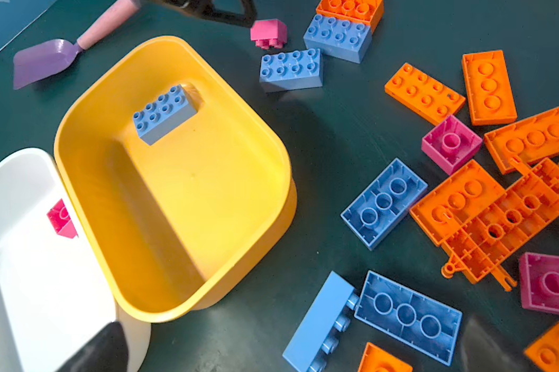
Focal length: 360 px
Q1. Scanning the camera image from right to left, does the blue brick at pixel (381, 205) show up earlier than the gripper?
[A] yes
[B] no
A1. [A] yes

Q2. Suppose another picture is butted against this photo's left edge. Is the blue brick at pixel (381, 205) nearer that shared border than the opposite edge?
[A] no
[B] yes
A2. [A] no

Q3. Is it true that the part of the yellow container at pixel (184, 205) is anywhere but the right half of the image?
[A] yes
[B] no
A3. [A] yes

